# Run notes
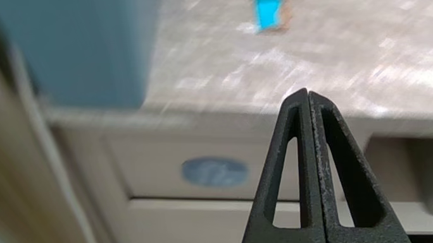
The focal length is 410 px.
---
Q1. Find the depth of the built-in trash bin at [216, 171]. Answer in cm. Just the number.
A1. 64.7

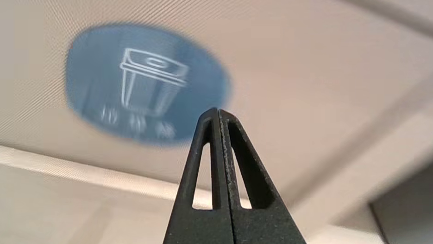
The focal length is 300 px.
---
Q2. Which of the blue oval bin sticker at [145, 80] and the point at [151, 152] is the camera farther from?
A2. point at [151, 152]

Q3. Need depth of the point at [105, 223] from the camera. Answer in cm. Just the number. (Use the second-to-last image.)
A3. 77.7

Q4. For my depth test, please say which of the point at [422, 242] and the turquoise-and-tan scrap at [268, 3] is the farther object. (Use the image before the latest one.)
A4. point at [422, 242]

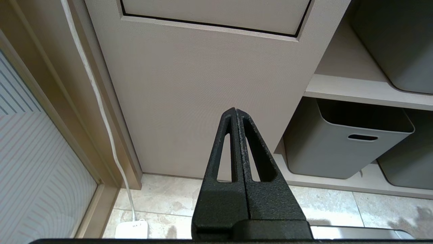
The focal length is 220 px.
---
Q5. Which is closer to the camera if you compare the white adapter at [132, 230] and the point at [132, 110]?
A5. point at [132, 110]

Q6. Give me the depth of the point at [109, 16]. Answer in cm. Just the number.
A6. 36.3

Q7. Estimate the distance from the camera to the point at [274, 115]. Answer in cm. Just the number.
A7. 52.3

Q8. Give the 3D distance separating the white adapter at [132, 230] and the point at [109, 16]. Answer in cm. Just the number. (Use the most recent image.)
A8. 58.4

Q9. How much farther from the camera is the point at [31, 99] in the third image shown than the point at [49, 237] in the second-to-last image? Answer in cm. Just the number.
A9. 8.2

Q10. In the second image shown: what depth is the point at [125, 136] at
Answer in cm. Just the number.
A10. 21.5

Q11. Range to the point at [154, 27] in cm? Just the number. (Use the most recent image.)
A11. 37.3

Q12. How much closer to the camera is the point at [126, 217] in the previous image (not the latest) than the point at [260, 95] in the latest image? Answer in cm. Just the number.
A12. 20.7

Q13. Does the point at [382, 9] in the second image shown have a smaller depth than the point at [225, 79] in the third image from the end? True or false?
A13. true

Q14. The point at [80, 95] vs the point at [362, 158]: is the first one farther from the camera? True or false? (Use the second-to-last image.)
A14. false

